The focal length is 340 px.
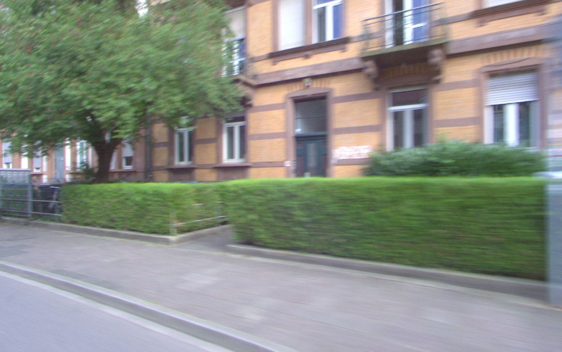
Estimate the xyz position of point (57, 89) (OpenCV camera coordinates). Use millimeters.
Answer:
(-4717, -1752, 7267)

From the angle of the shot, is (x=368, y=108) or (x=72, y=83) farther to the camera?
(x=368, y=108)

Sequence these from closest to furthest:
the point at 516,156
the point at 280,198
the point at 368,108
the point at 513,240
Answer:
1. the point at 513,240
2. the point at 280,198
3. the point at 516,156
4. the point at 368,108

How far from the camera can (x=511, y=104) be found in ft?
28.8

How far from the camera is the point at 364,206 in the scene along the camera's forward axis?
15.7 feet

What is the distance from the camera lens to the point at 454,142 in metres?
8.40

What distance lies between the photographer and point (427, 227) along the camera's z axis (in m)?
4.38

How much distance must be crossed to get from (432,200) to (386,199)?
0.57m

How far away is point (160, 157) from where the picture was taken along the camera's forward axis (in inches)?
574

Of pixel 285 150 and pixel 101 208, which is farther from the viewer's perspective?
pixel 285 150

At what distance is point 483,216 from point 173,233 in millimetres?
5617

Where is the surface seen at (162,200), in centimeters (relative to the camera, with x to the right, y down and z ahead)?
(-251, 49, 722)

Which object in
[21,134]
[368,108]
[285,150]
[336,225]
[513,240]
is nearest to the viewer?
[513,240]

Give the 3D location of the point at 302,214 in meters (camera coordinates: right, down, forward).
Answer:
(0.34, 0.57, 5.32)

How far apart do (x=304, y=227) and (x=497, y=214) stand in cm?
258

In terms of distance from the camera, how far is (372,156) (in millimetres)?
9556

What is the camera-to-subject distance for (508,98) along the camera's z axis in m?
8.79

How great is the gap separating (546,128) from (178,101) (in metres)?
8.79

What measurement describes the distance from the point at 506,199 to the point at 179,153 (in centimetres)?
1263

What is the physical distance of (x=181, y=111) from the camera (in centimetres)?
842

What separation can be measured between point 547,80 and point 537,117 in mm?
881

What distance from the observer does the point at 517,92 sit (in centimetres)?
870

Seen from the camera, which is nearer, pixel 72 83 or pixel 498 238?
pixel 498 238
